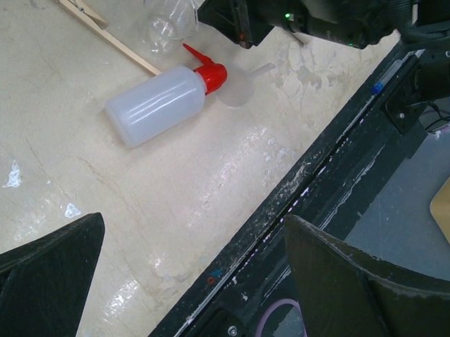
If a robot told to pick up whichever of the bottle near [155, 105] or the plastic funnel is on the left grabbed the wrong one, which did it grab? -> the plastic funnel
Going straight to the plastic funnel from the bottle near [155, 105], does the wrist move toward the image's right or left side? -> right
